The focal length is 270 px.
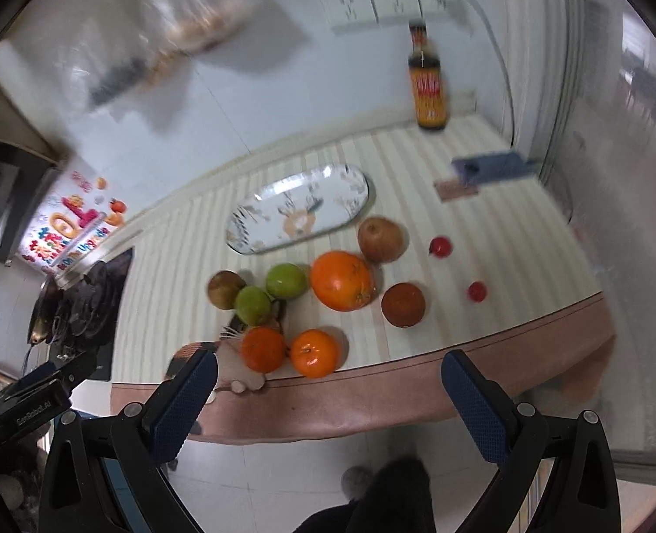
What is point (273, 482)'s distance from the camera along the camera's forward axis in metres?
0.899

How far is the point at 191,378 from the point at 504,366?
0.335 m

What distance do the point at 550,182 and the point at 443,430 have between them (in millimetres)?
920

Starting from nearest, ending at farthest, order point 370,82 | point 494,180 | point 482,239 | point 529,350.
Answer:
1. point 529,350
2. point 482,239
3. point 494,180
4. point 370,82

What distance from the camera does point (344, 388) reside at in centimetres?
31.9

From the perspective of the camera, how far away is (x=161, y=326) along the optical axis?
1.541 feet

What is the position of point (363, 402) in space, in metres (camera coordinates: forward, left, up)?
(0.303, -0.044, -0.168)

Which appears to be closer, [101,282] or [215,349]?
[215,349]

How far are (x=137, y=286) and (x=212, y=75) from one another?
0.522 metres

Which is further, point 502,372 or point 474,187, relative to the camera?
point 474,187

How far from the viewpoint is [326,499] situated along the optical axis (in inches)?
31.93

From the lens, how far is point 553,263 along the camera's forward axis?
11.78 inches

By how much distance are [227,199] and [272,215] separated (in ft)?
0.557

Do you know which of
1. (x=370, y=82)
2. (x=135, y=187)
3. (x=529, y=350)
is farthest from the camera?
(x=135, y=187)

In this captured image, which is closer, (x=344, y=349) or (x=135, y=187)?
(x=344, y=349)

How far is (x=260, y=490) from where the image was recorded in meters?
0.891

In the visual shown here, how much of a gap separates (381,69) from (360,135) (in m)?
0.165

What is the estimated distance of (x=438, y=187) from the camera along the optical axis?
0.425 metres

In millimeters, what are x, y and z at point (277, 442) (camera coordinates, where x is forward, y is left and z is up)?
(334, 76, -259)

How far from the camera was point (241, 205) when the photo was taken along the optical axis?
0.518 metres

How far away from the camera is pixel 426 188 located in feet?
1.418

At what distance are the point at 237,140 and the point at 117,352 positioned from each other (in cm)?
58.0

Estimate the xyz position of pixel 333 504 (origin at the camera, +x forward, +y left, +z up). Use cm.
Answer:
(79.1, -2.3, -98.1)
